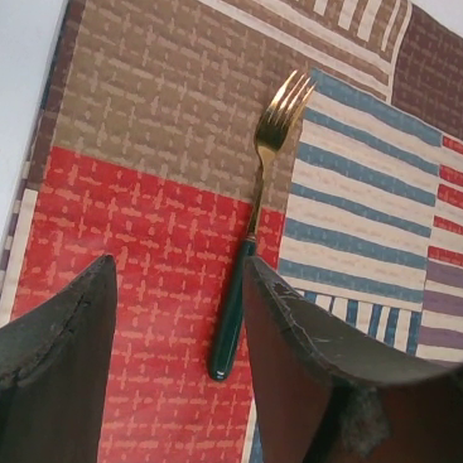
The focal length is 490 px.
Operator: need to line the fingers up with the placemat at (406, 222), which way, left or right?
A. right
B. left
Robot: A
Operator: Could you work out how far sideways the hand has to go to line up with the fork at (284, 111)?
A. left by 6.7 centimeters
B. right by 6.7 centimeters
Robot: B
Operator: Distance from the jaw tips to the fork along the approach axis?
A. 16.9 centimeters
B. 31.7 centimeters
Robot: A
